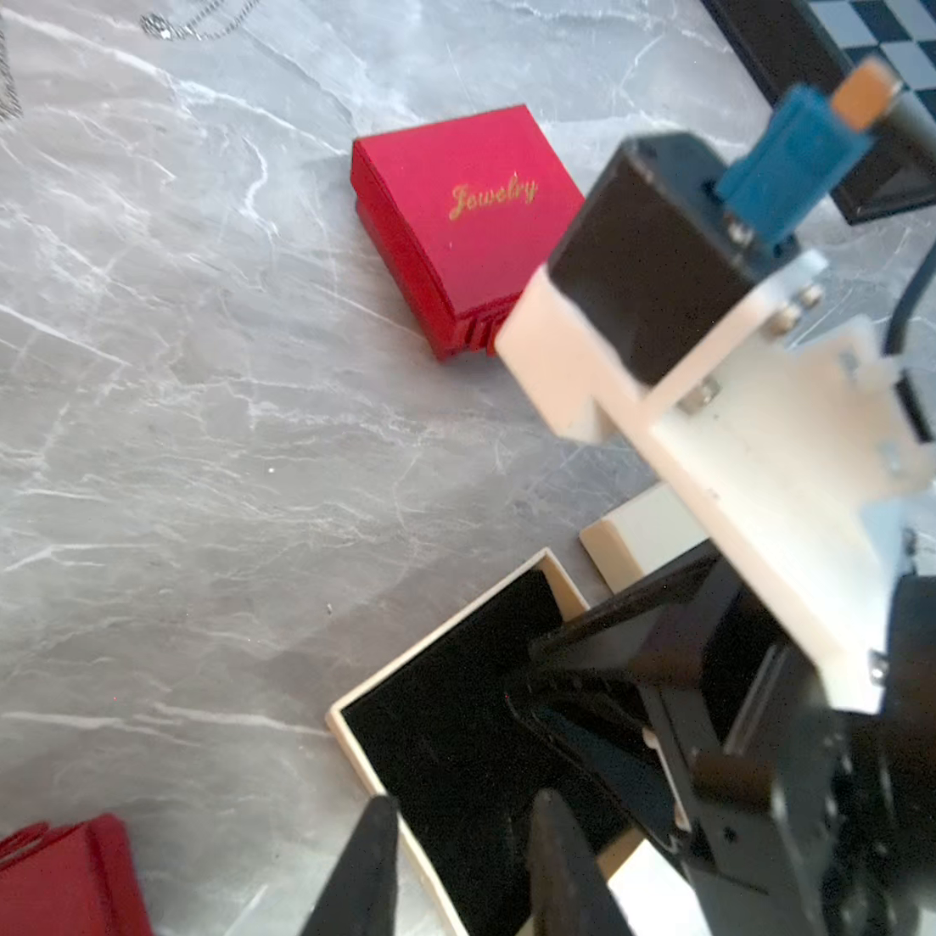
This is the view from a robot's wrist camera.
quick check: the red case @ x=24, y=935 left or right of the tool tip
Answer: left
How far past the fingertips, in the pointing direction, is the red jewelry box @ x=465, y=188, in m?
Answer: 0.196
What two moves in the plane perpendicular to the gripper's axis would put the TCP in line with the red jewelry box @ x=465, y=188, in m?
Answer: left by 0.001; up by 0.089
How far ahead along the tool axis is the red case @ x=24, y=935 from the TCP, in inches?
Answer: 0.4
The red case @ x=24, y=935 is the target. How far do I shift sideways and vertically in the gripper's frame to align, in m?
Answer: left by 0.100; down by 0.052
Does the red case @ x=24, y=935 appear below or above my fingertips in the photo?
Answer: below
